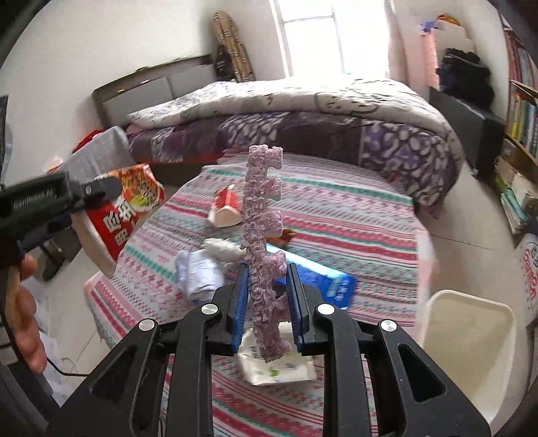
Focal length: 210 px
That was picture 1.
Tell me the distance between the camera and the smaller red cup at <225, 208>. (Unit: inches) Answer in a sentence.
Relative to the camera, the smaller red cup at <225, 208> sits at a depth of 15.4 inches.
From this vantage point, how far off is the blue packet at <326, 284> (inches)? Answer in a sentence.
The depth of the blue packet at <326, 284> is 9.4 inches.
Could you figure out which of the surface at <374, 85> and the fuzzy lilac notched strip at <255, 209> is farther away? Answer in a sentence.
Of the pair the surface at <374, 85> and the fuzzy lilac notched strip at <255, 209>, the one farther out is the surface at <374, 85>.
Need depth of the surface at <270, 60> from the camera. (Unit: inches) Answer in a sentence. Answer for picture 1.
The z-distance from the camera to the surface at <270, 60> is 83.6 inches.
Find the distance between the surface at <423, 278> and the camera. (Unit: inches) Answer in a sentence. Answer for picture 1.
Relative to the camera, the surface at <423, 278> sits at a depth of 9.6 inches.
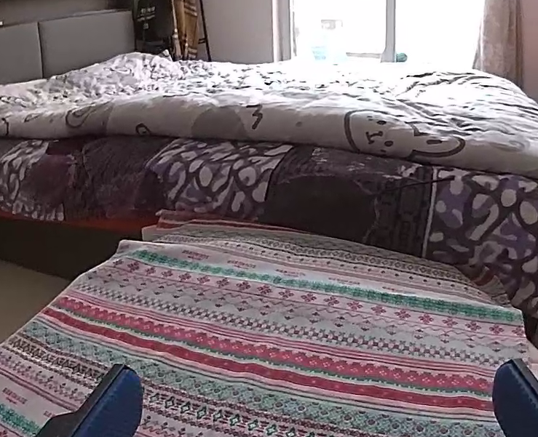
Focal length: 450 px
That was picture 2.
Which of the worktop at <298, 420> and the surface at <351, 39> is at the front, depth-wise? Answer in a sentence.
Out of the worktop at <298, 420> and the surface at <351, 39>, closest to the camera is the worktop at <298, 420>.
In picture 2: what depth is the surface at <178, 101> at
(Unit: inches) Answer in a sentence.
From where the picture was taken, the surface at <178, 101> is about 37.2 inches away.
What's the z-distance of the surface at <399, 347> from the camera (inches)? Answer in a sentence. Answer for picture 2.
From the lens, the surface at <399, 347> is about 17.5 inches away.
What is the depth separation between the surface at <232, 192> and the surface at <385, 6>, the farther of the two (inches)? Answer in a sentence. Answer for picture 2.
The surface at <385, 6> is more remote from the camera than the surface at <232, 192> by 65.8 inches.
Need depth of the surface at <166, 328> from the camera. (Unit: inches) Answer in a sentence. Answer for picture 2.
Relative to the camera, the surface at <166, 328> sits at a depth of 19.8 inches.
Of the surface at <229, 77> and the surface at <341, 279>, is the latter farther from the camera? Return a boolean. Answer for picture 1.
False
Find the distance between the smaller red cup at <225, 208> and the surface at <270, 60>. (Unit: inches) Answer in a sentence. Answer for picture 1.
The distance from the smaller red cup at <225, 208> to the surface at <270, 60> is 106.2 inches.
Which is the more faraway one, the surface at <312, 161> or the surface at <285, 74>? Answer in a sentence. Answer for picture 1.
Comparing the surface at <312, 161> with the surface at <285, 74>, the object at greater depth is the surface at <285, 74>.
